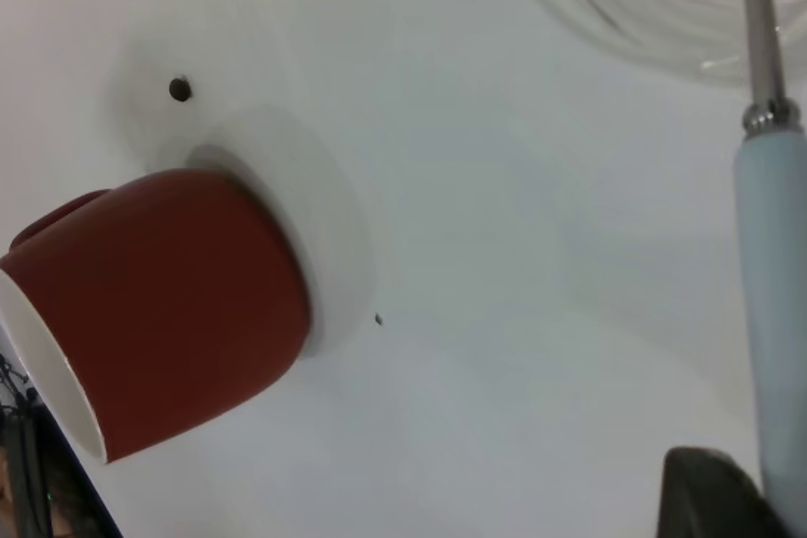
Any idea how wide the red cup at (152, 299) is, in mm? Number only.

114

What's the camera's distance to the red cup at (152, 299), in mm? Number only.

297

